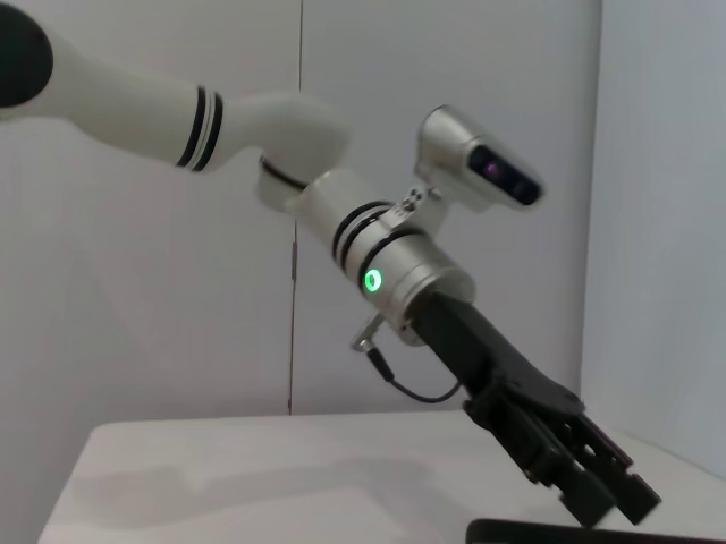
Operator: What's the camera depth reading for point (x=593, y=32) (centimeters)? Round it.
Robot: 81 centimeters
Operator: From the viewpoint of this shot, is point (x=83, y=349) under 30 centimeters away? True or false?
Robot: False
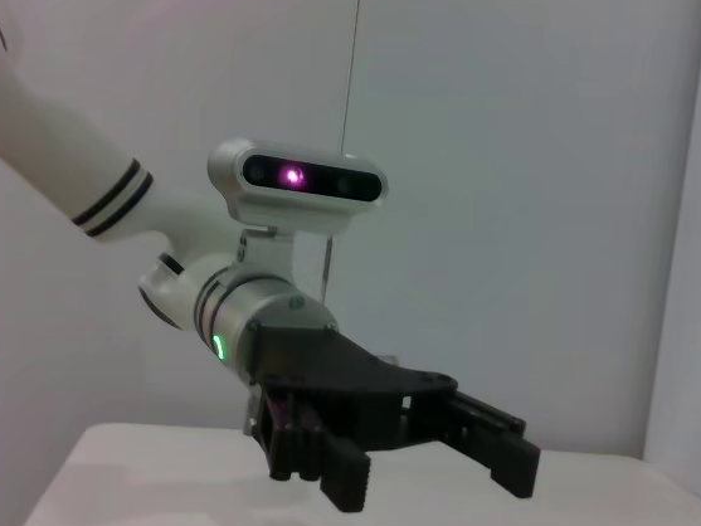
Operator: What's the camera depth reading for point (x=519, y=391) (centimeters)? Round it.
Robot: 79 centimeters
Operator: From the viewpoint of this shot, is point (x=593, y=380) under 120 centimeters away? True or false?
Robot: True
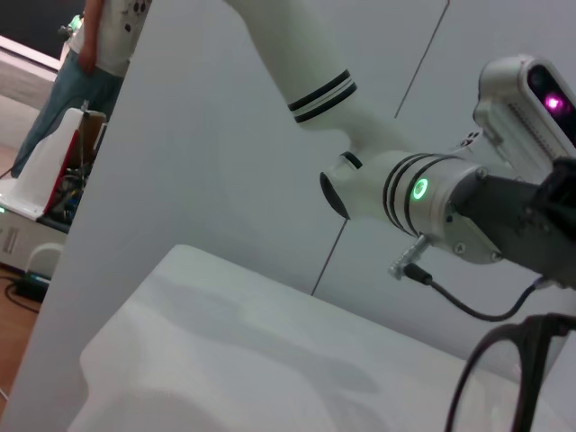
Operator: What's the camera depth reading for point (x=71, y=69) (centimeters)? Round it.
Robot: 179 centimeters
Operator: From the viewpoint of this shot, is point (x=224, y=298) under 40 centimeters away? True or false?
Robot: False
